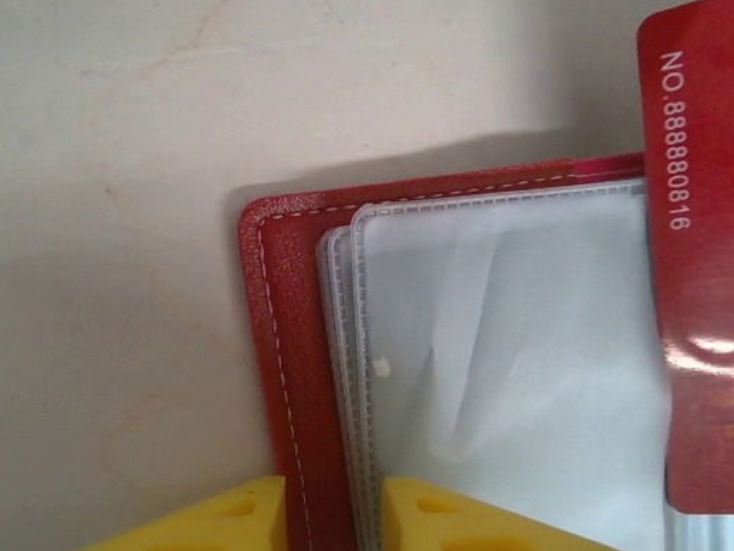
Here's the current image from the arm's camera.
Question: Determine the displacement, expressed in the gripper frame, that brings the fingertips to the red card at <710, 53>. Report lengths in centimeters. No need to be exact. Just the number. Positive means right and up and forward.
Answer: [+5, +7, +2]

